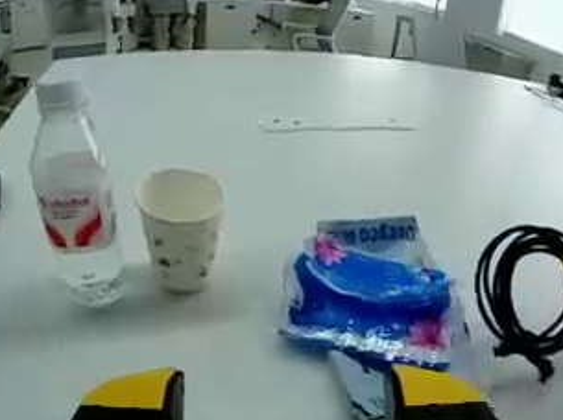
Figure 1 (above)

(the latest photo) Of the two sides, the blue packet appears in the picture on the right.
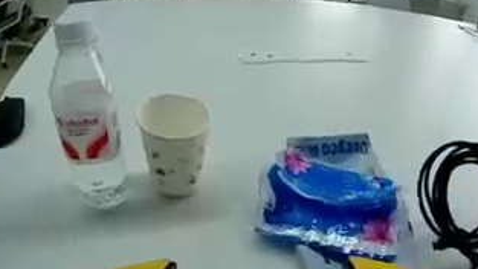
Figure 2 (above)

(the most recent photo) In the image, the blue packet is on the right.
